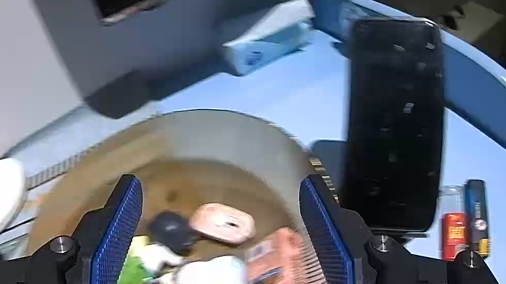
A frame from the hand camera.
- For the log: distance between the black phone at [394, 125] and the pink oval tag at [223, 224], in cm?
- 17.0 cm
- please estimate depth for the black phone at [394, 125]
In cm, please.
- 20.6 cm
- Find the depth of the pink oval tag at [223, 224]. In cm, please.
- 27.5 cm
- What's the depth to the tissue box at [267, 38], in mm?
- 459 mm
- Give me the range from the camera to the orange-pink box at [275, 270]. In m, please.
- 0.202 m
